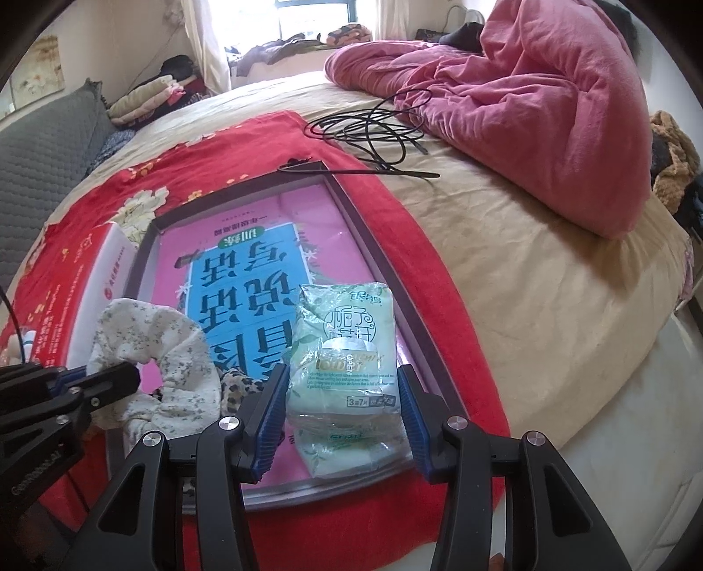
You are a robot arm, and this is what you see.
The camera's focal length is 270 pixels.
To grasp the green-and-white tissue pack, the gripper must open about 4.7 centimetres.
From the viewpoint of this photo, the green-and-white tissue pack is 11.0 centimetres away.
